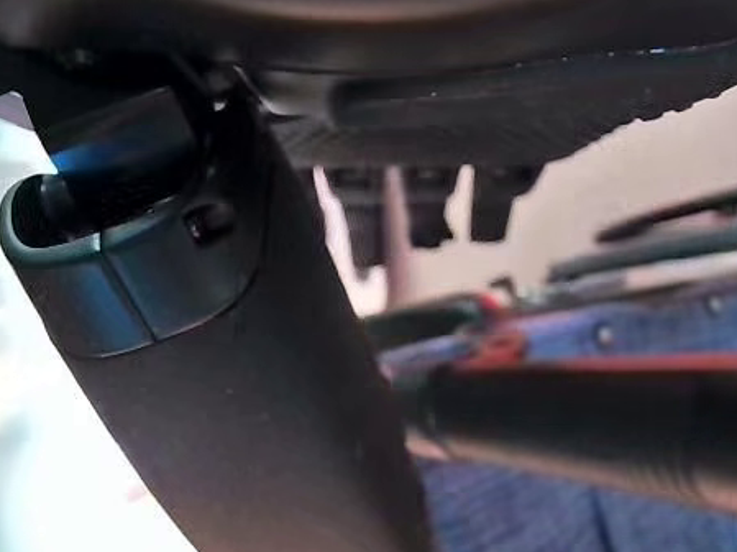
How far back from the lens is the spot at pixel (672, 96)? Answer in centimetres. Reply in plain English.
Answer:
Looking through the camera, the spot at pixel (672, 96) is about 7.0 cm away.
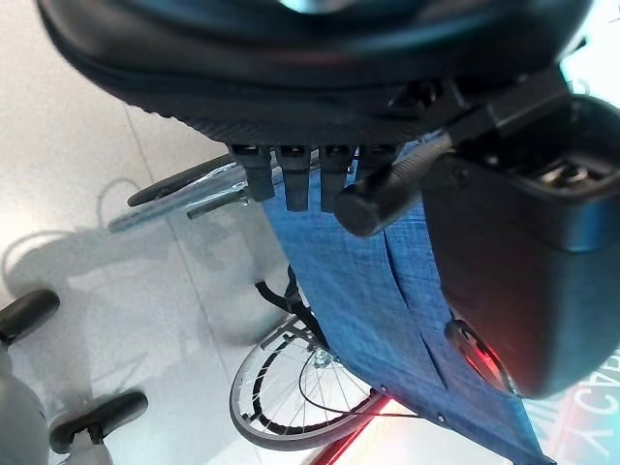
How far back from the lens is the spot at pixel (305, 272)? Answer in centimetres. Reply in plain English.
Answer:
Looking through the camera, the spot at pixel (305, 272) is about 52.2 cm away.
